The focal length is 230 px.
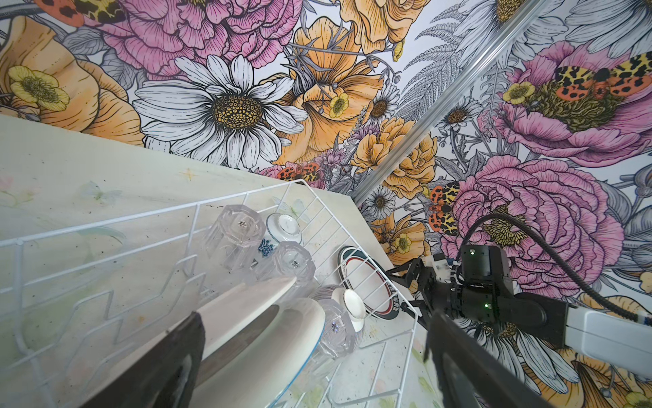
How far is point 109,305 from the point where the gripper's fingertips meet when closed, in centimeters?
29.4

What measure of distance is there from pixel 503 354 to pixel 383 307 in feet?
1.115

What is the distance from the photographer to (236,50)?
416mm

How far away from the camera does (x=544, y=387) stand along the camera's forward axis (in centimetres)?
52.5

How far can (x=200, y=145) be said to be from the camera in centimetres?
51.2

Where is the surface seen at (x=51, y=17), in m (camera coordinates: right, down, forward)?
(-0.352, -0.220, 0.301)

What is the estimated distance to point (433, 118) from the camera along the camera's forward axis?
30.11 inches

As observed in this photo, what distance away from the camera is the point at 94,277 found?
271 millimetres

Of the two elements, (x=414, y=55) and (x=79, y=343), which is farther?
(x=414, y=55)

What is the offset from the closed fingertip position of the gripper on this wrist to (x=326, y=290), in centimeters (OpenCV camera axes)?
(1.6, 9.9, 29.7)

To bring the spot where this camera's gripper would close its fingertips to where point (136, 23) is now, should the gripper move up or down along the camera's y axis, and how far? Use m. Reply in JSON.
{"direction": "up", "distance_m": 0.290}

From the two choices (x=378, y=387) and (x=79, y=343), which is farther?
(x=378, y=387)

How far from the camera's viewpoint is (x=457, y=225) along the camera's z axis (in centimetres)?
69.1

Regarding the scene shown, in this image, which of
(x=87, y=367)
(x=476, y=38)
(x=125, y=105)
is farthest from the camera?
(x=476, y=38)

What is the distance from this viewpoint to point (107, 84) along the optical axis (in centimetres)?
37.2

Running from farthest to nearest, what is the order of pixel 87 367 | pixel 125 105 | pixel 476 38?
pixel 476 38
pixel 125 105
pixel 87 367

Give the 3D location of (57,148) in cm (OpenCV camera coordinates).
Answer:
(-39.0, -6.7, 34.2)

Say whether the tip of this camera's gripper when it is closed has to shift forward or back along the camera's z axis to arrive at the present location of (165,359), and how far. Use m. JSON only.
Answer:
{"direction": "back", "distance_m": 0.024}

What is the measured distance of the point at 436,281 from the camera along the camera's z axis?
0.482m

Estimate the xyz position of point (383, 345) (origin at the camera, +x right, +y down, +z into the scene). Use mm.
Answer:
(138, 291, 477)

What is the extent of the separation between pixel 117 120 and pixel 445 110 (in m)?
0.858

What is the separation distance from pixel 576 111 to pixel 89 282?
3.163 ft

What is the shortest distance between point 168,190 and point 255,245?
224 millimetres

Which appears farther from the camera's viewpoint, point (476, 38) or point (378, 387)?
point (476, 38)

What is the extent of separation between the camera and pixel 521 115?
61.3cm

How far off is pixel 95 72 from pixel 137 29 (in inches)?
3.69

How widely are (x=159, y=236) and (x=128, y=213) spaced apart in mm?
54
